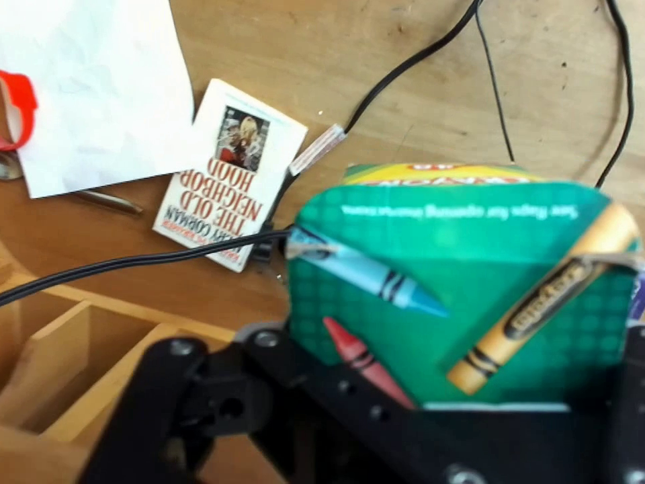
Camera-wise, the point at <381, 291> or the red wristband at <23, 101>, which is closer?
The point at <381, 291>.
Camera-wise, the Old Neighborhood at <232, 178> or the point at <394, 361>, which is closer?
The point at <394, 361>.
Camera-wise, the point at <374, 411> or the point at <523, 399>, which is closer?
The point at <374, 411>.
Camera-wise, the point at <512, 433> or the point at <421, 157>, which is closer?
The point at <512, 433>.
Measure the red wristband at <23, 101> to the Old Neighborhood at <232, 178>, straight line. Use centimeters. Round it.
23 centimeters.
